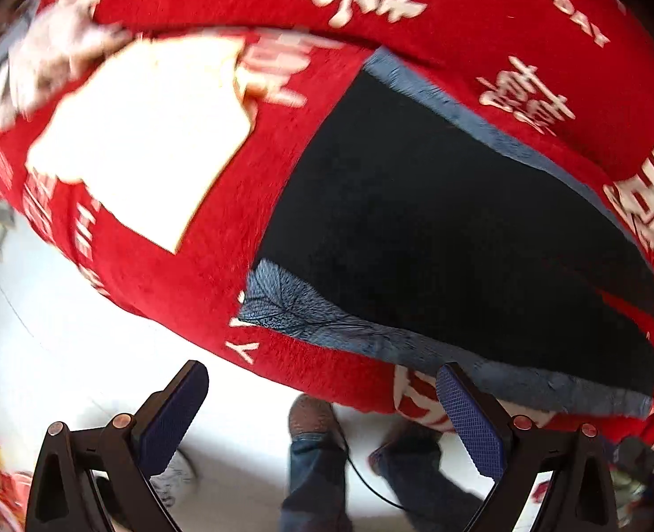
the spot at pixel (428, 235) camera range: 27.1 cm.
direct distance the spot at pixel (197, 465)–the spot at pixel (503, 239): 105.2 cm.
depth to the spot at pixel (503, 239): 28.4 cm.
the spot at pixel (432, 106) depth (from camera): 31.4 cm.
